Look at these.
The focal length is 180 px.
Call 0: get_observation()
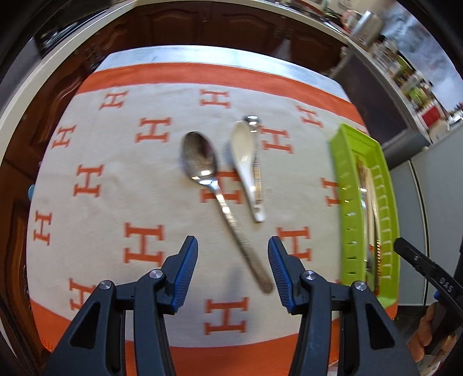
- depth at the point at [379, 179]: 25 centimeters
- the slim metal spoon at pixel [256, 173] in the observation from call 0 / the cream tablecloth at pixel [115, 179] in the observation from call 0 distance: 18 centimeters
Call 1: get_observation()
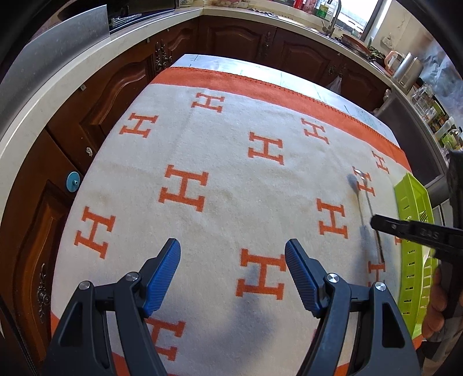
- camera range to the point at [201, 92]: 25 centimeters
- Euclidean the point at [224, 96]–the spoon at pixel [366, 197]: 28 centimeters
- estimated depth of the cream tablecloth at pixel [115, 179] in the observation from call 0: 19 centimeters
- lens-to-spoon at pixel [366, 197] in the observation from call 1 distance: 22 centimeters
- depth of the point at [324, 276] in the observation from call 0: 20 centimeters
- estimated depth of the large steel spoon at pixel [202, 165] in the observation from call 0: 20 centimeters
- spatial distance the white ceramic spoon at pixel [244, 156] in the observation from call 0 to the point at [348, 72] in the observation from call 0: 95 centimeters
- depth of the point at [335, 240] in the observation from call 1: 18 centimeters
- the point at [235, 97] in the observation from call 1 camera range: 26 centimeters
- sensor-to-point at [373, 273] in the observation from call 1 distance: 17 centimeters
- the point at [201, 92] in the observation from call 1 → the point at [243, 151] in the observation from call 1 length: 14 centimeters
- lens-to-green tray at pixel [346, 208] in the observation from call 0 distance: 22 centimeters
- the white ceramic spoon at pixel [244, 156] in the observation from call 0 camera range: 22 centimeters
